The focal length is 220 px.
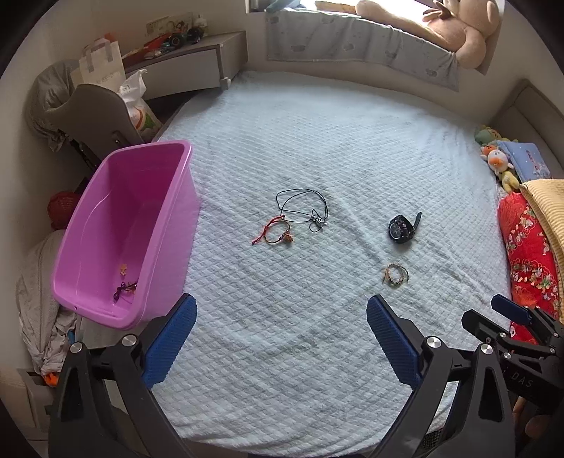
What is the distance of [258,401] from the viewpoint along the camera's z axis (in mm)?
313

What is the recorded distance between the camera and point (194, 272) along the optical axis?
1.421 feet

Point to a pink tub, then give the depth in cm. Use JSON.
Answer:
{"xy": [105, 246], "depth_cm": 37.8}

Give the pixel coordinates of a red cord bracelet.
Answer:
[275, 232]

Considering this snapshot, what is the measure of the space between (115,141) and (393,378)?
3.655 feet

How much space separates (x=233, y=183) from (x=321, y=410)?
0.562 metres

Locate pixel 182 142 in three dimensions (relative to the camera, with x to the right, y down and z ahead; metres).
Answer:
(-0.197, -0.184, 0.363)

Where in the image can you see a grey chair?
[94, 115]

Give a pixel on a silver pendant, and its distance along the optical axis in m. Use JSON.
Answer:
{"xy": [303, 208], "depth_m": 0.513}

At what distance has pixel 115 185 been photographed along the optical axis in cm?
39.7

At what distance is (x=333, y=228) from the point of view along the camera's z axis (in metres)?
0.490

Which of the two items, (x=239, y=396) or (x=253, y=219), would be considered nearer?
(x=239, y=396)

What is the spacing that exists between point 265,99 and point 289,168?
0.442 meters

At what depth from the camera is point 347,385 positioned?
1.074ft

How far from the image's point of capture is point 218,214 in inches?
19.62

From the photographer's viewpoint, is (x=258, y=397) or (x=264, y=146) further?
(x=264, y=146)

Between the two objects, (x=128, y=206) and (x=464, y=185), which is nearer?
(x=128, y=206)

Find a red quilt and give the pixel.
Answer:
[528, 253]

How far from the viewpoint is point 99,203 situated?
0.353 metres

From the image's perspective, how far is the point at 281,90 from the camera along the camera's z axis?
812mm

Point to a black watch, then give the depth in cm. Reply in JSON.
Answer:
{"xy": [401, 227], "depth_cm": 44.8}

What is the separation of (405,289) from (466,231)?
0.342 metres

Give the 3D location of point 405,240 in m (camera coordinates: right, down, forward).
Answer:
(0.296, 0.011, 0.460)
